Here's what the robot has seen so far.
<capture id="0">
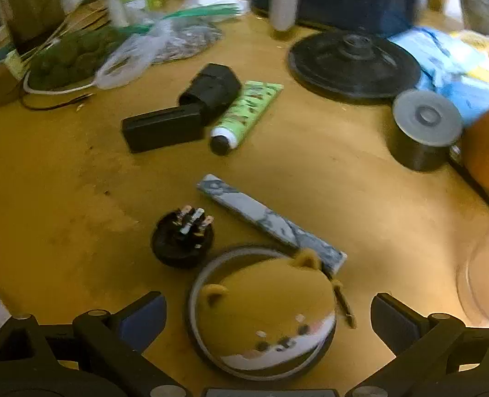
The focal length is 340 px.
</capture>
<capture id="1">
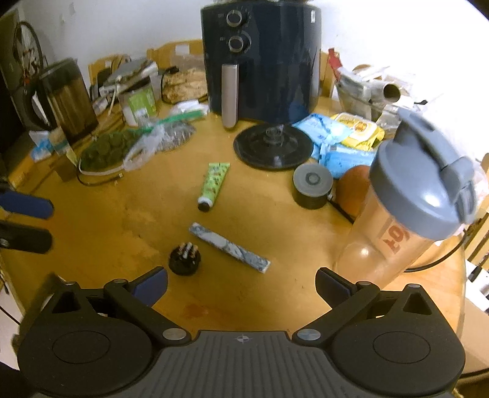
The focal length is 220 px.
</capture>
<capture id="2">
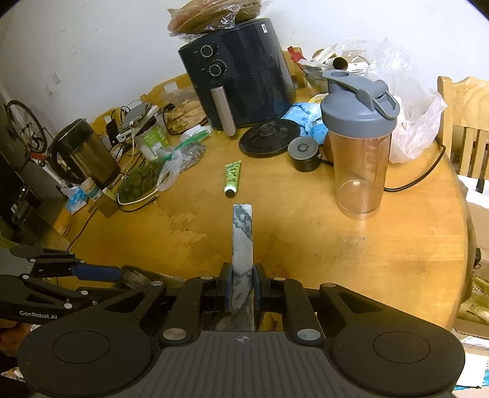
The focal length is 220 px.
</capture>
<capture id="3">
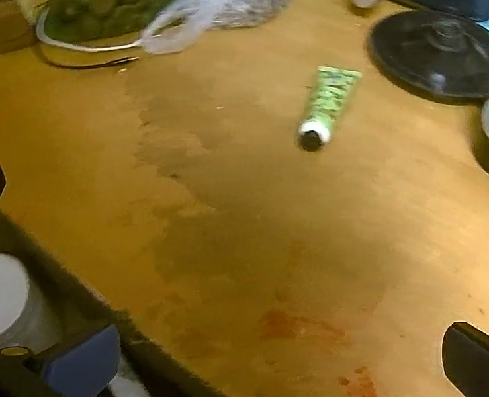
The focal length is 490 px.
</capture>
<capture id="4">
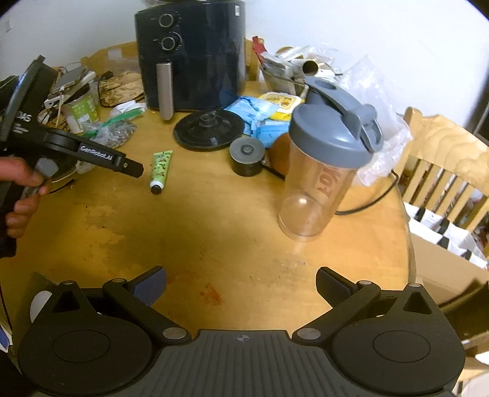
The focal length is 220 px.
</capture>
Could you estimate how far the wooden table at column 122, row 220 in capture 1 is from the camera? 13.1 in
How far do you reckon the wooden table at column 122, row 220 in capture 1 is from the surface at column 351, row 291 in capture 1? 13.6 in
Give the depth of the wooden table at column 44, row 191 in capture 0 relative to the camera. 9.7 in
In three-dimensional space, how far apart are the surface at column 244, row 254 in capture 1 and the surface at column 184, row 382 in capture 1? 9.2 in
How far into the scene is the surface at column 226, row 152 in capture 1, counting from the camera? 15.9 in
